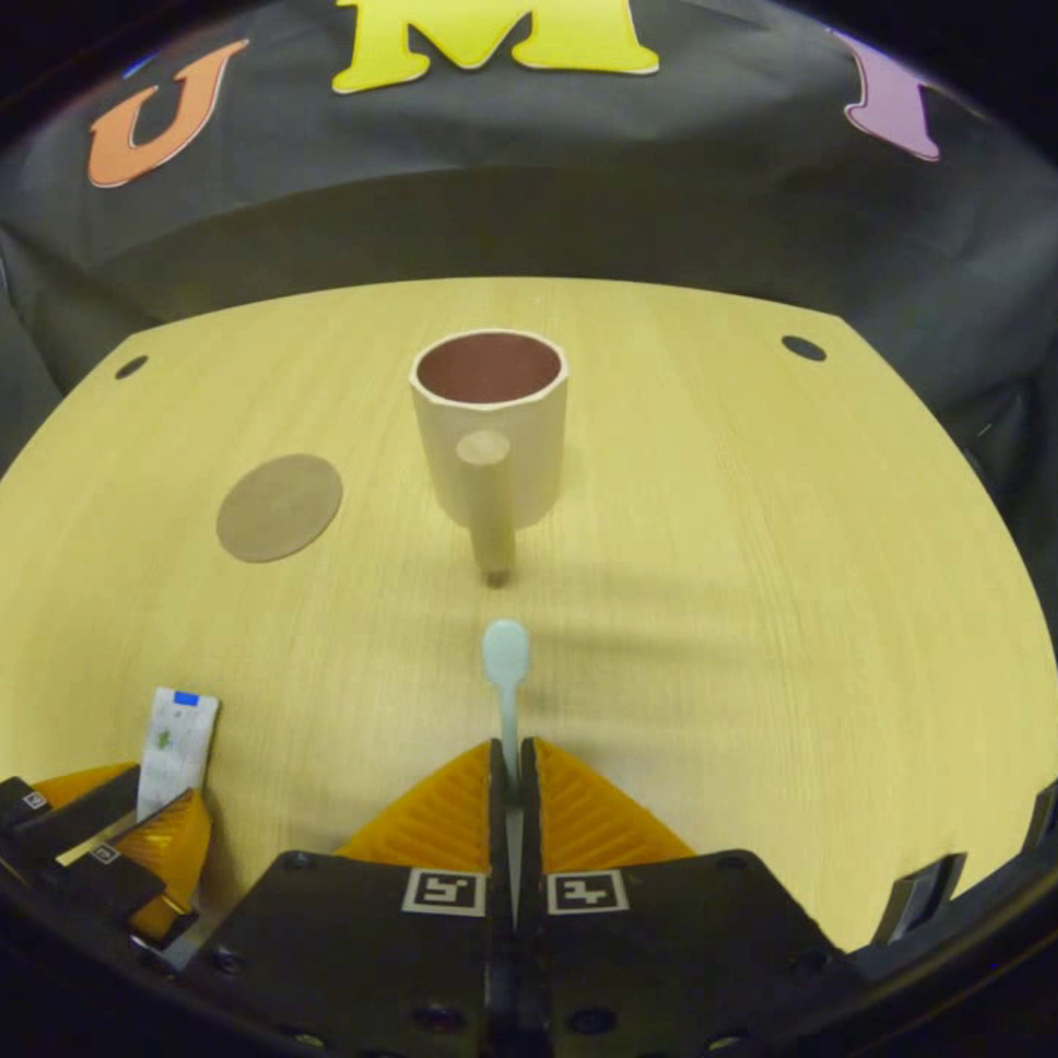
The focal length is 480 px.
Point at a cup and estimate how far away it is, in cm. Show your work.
Position in the image: (487, 372)
Endpoints: (420, 429), (563, 429)
Size in pixels = 563 − 420 = 143 px
Actual size ≈ 6.8 cm
Distance from the camera = focal length × actual size ÷ size in pixels = 480 × 6.8 ÷ 143 = 22.8 cm
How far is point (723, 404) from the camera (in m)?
0.342
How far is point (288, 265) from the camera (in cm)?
45.6
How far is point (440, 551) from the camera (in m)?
0.266
